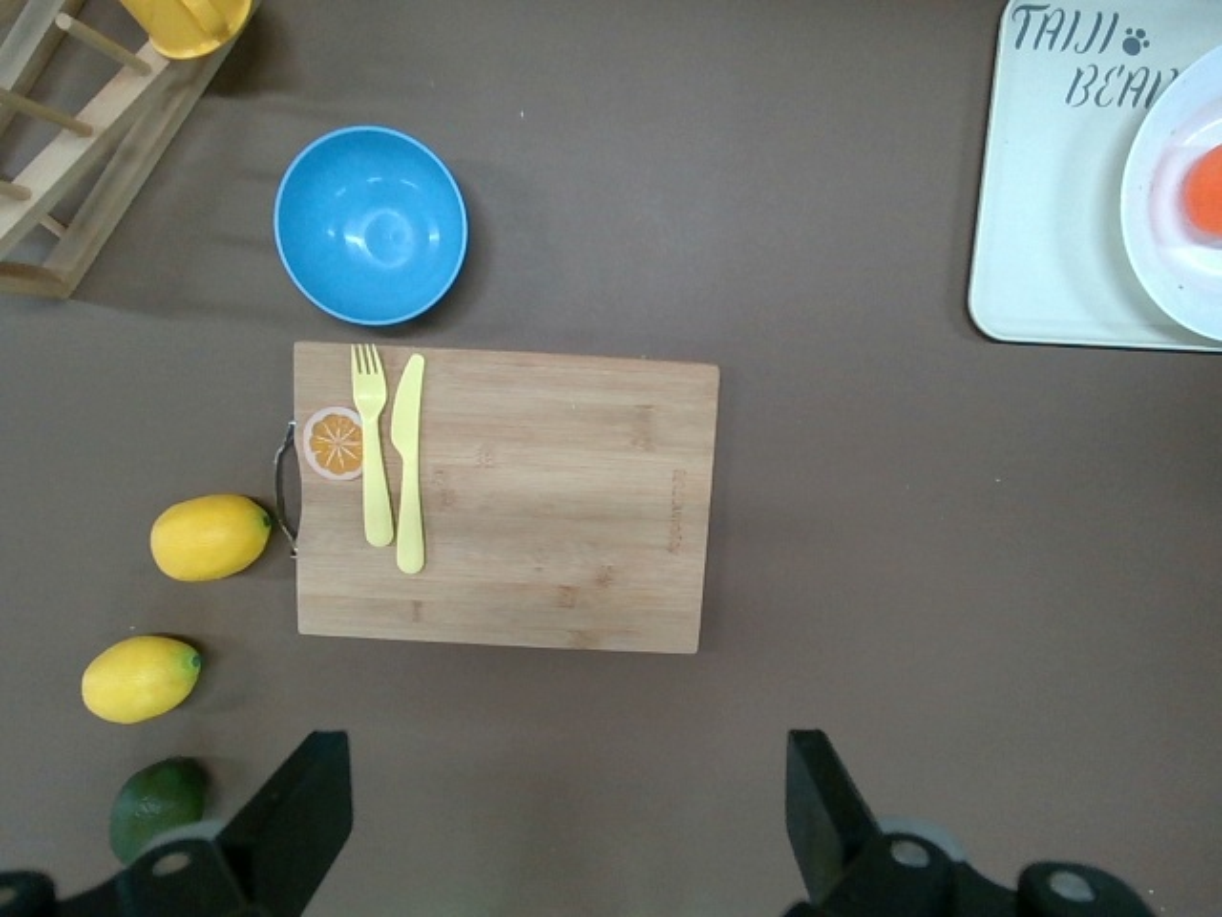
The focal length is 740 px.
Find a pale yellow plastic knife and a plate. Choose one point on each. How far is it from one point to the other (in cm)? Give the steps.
Pale yellow plastic knife: pixel (405, 421), depth ≈ 57.6 cm
Plate: pixel (1173, 256), depth ≈ 58.1 cm
Difference in the image plane ≈ 62.0 cm
Depth difference = 58.1 − 57.6 = 0.5 cm
Total distance = √(difference in the image plane² + depth difference²) = √(62.0² + 0.5²) = 62.0 cm
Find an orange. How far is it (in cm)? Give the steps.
Location: (333, 430)
Edge pixels: (332, 407), (332, 478)
Span in pixels = 478 − 407 = 71 px
Real span ≈ 5.5 cm
Distance = focal length × real span / span in pixels = 740 × 5.5 / 71 = 57.3 cm
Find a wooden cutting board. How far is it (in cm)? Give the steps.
Location: (566, 467)
Edge pixels: (303, 487), (709, 509)
Span in pixels = √((709 − 303)² + (509 − 487)²) = 407 px
Real span ≈ 32.3 cm
Distance = focal length × real span / span in pixels = 740 × 32.3 / 407 = 58.7 cm
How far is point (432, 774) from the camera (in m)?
0.636
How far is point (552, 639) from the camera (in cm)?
60.8
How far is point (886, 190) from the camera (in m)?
0.571
